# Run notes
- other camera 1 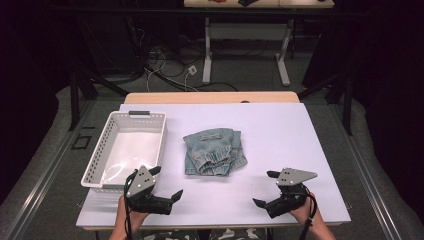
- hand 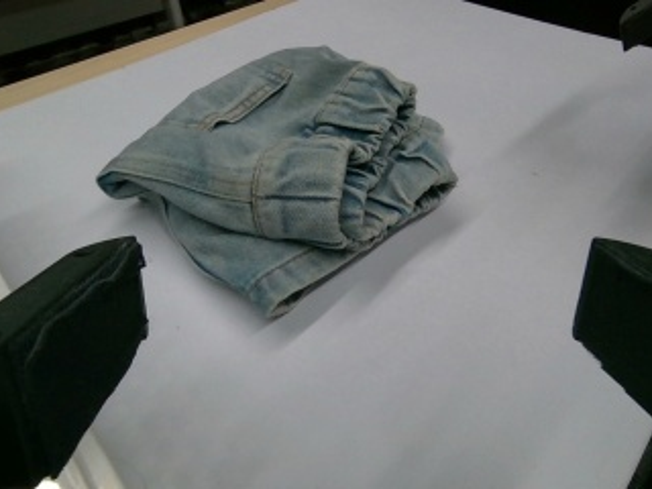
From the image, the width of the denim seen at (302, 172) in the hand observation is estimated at 16.0 cm.
